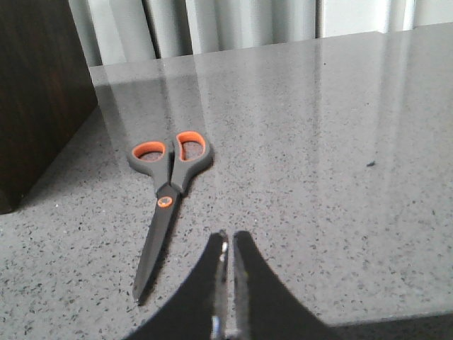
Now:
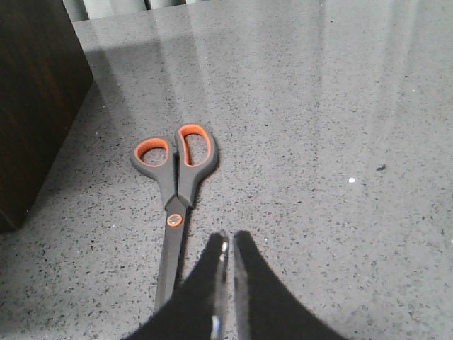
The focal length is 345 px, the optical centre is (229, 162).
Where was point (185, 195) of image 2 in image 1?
[178, 182]
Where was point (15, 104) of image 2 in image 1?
[23, 97]
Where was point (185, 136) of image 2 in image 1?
[182, 142]
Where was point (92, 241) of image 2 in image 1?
[80, 223]
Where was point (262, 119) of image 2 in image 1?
[257, 130]
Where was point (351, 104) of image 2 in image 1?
[342, 119]
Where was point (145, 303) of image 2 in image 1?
[127, 273]
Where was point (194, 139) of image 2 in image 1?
[190, 145]
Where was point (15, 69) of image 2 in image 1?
[29, 68]
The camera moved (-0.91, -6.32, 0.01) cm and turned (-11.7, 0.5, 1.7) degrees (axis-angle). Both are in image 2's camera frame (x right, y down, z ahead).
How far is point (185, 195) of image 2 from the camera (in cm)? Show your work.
Match in image 1: (178, 182)
Lens distortion: small
Corrected for the turn = (178, 182) rotated by (11.7, -0.5, -1.7) degrees = (174, 113)
Parallax in y = 113 - 195 = -82 px
Pixels from centre = 113 - 162 = -49 px
Depth = (focal length * move down - pixels from centre * move ahead) / parallax = (345 * (-6.32) - (-49) * 0.01) / (-82) = (-2180.4 - (-0.49)) / (-82) = -2179.91 / (-82) = 26.6 cm
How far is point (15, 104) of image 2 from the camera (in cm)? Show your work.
Match in image 1: (23, 97)
Lens distortion: small
Corrected for the turn = (23, 97) rotated by (11.7, -0.5, -1.7) degrees = (3, 26)
Parallax in y = 26 - 104 = -78 px
Pixels from centre = 26 - 162 = -136 px
Depth = (focal length * move down - pixels from centre * move ahead) / parallax = (345 * (-6.32) - (-136) * 0.01) / (-78) = (-2180.4 - (-1.36)) / (-78) = -2179.04 / (-78) = 27.9 cm
